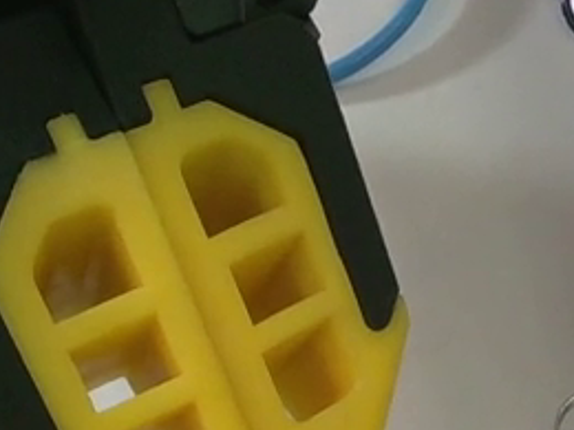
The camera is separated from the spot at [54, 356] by 9.1 centimeters.
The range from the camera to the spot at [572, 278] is 31.5 centimeters.
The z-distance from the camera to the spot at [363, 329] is 10.6 centimeters.
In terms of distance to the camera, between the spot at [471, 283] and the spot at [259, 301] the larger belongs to the spot at [471, 283].
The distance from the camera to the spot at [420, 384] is 29.8 centimeters.
